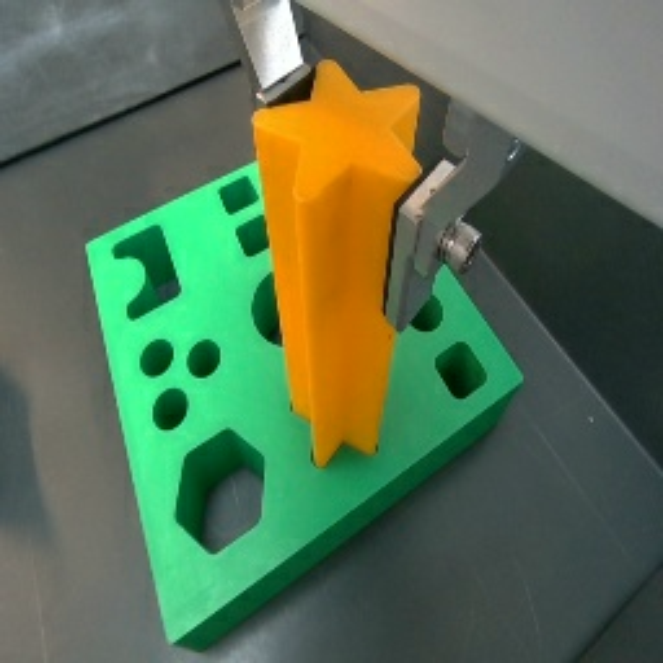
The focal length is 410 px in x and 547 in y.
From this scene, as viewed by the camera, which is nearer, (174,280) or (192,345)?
(192,345)

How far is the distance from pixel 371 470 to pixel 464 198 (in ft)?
0.495

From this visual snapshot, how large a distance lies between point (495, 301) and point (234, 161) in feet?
0.903

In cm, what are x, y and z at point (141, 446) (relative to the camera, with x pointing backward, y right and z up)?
(-23.6, -10.7, -5.1)

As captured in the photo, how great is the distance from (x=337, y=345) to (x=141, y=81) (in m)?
0.427

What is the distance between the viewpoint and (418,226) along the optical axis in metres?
0.113

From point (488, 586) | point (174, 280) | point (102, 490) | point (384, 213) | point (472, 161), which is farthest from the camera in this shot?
point (174, 280)

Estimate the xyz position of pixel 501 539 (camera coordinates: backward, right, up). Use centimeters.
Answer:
(-25.7, 11.4, -10.0)

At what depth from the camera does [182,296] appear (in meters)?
0.283

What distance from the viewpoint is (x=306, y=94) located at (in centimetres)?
14.1

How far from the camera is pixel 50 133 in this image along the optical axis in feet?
1.427

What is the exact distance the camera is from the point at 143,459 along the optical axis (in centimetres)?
23.2

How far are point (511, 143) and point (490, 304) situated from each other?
26.3 cm

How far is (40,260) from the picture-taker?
367 mm

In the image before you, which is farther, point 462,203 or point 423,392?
point 423,392

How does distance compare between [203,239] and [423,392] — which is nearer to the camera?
[423,392]

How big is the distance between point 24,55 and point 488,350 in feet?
1.652

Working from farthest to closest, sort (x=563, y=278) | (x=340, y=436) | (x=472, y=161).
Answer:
(x=563, y=278) → (x=340, y=436) → (x=472, y=161)

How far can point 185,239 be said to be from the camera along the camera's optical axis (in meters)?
0.306

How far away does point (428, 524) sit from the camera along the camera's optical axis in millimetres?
262

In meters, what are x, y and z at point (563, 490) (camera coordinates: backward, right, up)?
(-0.269, 0.161, -0.080)

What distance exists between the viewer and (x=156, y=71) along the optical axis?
466 mm

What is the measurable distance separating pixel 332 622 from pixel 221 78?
453mm
